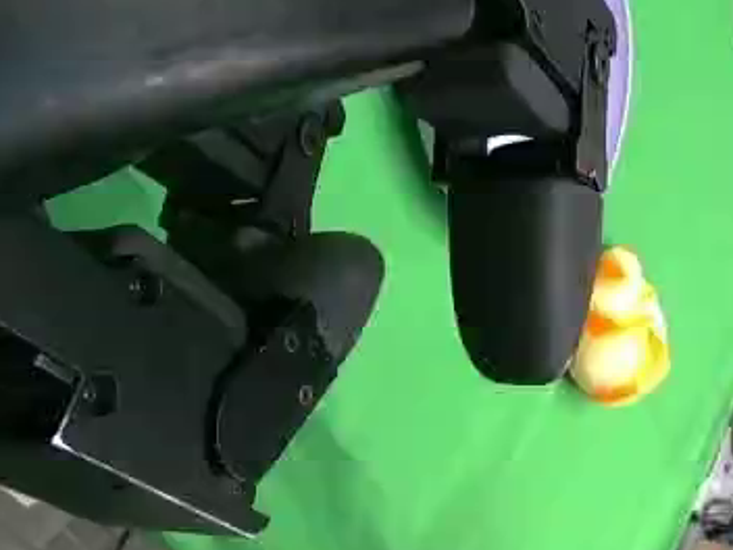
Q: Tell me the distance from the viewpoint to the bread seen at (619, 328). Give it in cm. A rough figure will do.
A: approximately 50 centimetres
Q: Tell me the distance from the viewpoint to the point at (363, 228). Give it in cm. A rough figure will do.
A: approximately 37 centimetres
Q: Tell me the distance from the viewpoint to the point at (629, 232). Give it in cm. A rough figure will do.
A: approximately 57 centimetres
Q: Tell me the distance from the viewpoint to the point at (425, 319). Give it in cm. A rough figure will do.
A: approximately 41 centimetres
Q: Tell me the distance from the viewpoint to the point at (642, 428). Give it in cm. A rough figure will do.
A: approximately 63 centimetres
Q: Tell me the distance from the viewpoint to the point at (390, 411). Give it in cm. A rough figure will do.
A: approximately 39 centimetres
